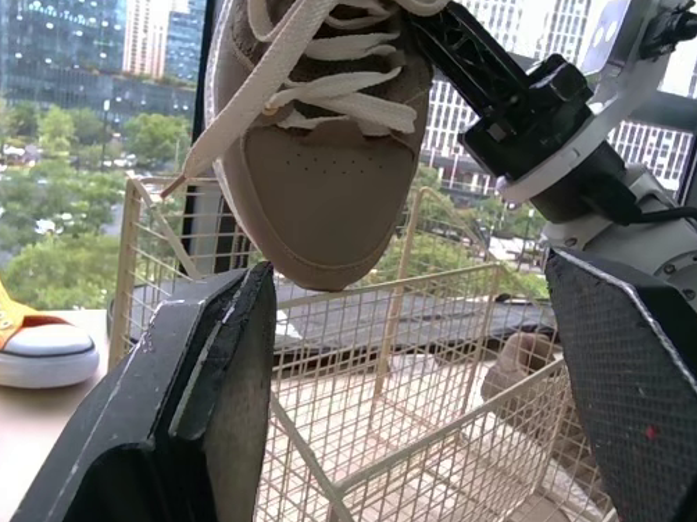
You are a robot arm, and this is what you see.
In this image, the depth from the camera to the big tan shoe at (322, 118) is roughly twenty-one centimetres.
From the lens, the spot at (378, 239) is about twenty-three centimetres away.
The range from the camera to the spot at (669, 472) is seven centimetres.
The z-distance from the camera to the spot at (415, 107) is twenty-three centimetres.
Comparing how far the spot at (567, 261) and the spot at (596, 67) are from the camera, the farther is the spot at (596, 67).
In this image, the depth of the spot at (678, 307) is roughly seven centimetres.
